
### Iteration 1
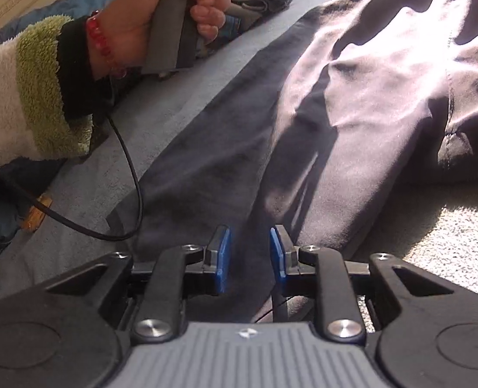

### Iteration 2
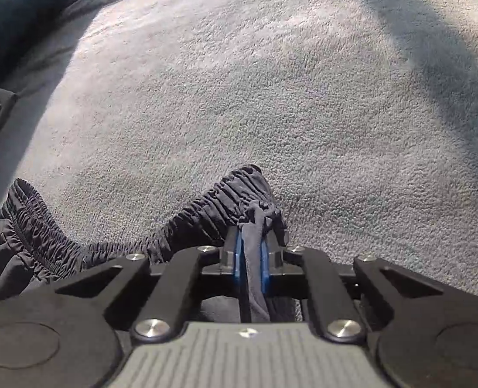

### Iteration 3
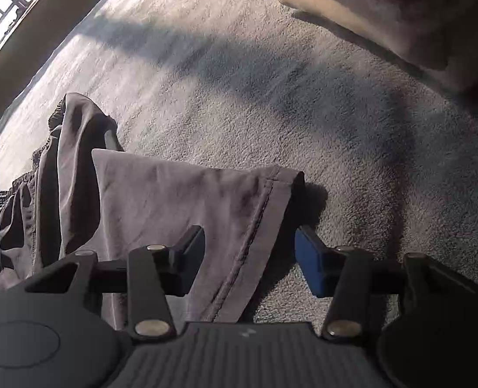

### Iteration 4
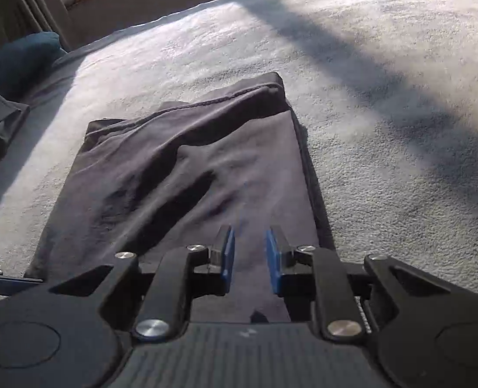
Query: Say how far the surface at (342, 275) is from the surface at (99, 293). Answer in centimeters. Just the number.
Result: 6.1
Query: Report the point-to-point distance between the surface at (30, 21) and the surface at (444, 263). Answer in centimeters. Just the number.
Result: 192.8
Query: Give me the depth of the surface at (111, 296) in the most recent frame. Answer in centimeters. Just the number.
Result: 7.0
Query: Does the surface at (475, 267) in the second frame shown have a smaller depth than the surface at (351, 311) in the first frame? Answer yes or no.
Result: no
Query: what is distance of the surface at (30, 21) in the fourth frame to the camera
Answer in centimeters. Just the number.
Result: 129.6
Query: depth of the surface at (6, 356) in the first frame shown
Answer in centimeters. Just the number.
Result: 4.5
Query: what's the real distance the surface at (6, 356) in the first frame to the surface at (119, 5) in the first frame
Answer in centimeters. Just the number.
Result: 22.6
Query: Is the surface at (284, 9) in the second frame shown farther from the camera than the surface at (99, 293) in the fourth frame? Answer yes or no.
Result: yes
